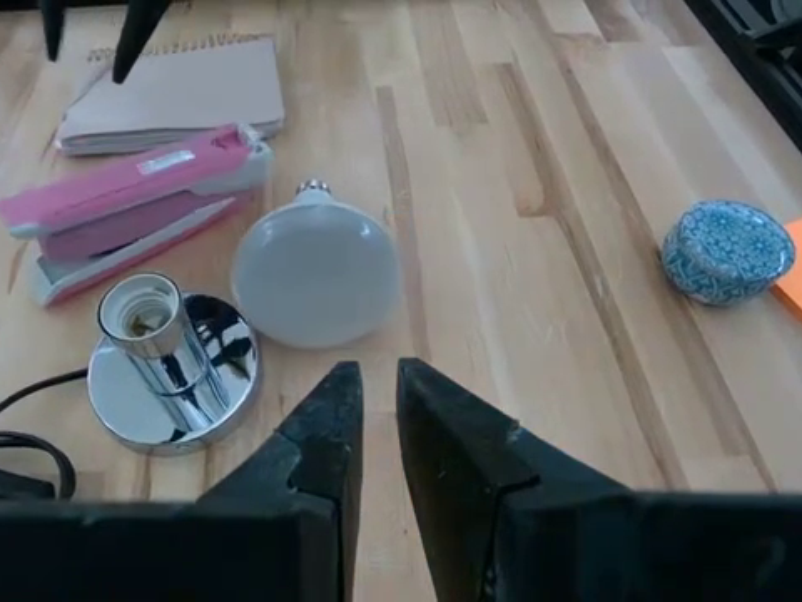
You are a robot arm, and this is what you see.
1. If the image were flipped only top to bottom, which side of the pink stapler at pixel x=137, y=193 would the frosted white lightbulb at pixel x=314, y=276 be on, right or left?
right
2. Does moving the frosted white lightbulb at pixel x=314, y=276 a short way to the right in the image take it farther from the pink stapler at pixel x=137, y=193?
yes
